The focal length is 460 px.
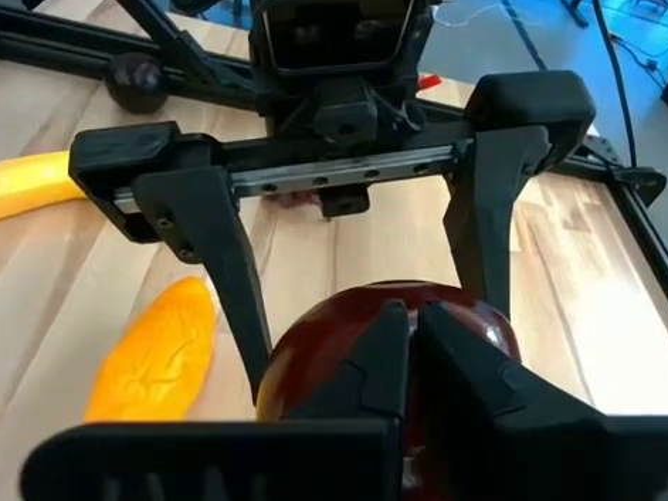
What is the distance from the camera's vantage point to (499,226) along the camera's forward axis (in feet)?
0.516

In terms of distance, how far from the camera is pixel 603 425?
0.112ft

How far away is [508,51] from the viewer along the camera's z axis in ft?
8.950

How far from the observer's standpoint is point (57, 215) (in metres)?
0.371

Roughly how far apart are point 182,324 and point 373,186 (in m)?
0.250

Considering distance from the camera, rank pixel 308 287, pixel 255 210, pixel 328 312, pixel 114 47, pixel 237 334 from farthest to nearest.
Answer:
pixel 114 47 > pixel 255 210 > pixel 308 287 > pixel 237 334 > pixel 328 312

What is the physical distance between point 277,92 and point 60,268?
25.3 centimetres

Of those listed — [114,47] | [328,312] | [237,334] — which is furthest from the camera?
[114,47]

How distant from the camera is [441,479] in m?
0.083

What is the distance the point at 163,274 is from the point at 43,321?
78 mm

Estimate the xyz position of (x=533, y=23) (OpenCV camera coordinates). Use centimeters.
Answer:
(143.1, -162.7, 315.5)

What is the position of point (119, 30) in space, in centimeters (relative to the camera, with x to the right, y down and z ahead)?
(-22.6, -23.3, 50.8)

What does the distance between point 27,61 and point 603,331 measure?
23.94 inches

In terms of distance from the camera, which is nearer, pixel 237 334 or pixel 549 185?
pixel 237 334

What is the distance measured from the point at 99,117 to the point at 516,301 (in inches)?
16.63

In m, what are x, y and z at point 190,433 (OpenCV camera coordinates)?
(-0.011, 0.014, 0.036)

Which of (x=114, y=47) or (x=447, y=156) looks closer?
(x=447, y=156)

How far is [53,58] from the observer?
48.0 centimetres

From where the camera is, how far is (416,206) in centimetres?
45.7

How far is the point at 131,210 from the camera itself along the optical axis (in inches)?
6.55

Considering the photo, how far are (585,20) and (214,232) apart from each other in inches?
165.80

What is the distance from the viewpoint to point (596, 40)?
10.577 feet

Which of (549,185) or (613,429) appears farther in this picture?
(549,185)
